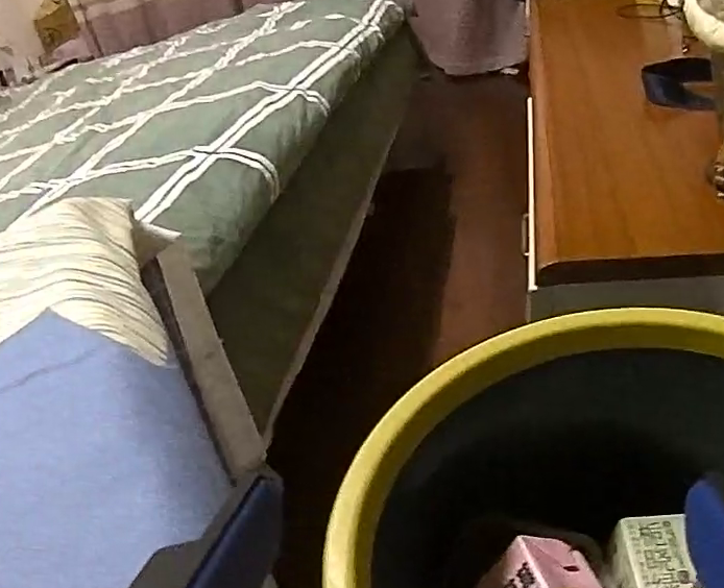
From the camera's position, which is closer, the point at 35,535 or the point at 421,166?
the point at 35,535

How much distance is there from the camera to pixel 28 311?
1.019 ft

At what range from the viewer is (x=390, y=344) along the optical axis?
5.176ft

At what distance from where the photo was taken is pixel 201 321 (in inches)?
19.59

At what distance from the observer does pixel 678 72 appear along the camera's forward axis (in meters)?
0.79

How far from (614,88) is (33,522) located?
899 millimetres

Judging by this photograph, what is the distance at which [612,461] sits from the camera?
0.31 m

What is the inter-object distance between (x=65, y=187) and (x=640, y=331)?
1064 millimetres

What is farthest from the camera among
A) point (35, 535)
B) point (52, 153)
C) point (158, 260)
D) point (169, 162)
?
point (52, 153)

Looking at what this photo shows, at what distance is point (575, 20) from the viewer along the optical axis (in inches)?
48.13

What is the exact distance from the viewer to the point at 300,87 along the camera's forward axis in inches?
47.18

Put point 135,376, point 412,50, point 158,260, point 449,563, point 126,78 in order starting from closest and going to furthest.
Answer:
point 135,376 → point 449,563 → point 158,260 → point 126,78 → point 412,50

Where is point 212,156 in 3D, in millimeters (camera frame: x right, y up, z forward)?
(-234, 208, 953)

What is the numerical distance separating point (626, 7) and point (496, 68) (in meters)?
1.48

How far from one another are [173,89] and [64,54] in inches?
83.21

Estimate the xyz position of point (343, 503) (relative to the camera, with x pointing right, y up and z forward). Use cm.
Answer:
(-0.9, -7.9, 23.7)

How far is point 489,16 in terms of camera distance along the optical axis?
2.55 meters

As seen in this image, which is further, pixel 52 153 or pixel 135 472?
pixel 52 153

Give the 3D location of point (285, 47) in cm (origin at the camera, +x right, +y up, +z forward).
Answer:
(-20.1, 59.2, 146.7)

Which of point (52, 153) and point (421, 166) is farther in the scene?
point (421, 166)

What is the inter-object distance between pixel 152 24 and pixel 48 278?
10.149ft

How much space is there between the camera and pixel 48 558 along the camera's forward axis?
18.7 cm

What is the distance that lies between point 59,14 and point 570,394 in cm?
357.0
